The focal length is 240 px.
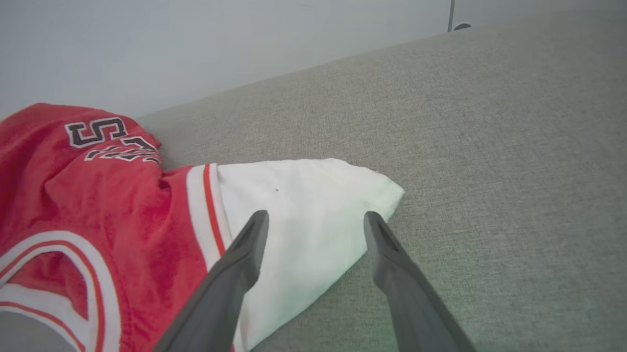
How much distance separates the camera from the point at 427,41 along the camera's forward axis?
0.274 metres

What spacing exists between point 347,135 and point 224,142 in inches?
4.69

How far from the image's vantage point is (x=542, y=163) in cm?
14.3

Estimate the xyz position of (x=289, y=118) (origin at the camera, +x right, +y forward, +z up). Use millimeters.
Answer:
(-21, 231, 54)

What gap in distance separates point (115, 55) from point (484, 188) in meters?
0.642

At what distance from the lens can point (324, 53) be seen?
480mm

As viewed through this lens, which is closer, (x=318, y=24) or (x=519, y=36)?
(x=519, y=36)

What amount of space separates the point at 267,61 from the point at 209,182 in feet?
1.337

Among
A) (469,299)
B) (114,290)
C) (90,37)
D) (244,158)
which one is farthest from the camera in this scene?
(90,37)

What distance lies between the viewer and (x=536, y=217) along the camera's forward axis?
0.411ft

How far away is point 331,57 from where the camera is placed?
485 mm

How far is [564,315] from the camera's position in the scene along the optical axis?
9.9 centimetres

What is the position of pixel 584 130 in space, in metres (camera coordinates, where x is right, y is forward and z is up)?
(0.178, 0.150, 0.029)

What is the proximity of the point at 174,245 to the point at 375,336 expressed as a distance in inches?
4.82

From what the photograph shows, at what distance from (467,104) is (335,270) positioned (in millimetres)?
162

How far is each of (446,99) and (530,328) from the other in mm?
161

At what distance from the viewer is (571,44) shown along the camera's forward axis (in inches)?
8.35

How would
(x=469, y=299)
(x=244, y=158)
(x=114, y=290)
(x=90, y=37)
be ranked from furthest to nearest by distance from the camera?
(x=90, y=37), (x=244, y=158), (x=114, y=290), (x=469, y=299)

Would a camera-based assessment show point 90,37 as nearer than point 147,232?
No

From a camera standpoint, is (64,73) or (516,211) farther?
(64,73)

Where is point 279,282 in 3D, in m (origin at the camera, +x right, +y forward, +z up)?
(-0.018, 0.131, -0.058)

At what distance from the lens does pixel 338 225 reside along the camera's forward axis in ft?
0.459

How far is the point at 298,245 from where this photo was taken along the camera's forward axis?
0.138 metres
